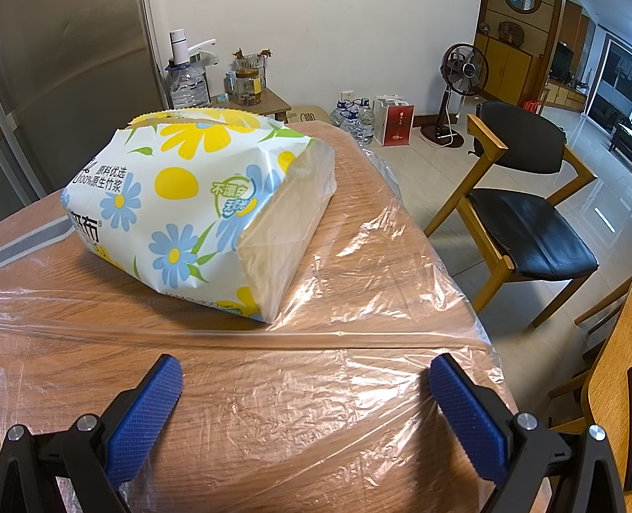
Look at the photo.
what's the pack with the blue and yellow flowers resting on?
it's resting on a wooden table covered with clear plastic.
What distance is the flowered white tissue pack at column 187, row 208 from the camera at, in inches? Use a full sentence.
In this image, the depth of the flowered white tissue pack at column 187, row 208 is roughly 4.0 inches.
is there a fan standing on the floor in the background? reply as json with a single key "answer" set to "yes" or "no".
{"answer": "yes"}
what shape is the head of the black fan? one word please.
round
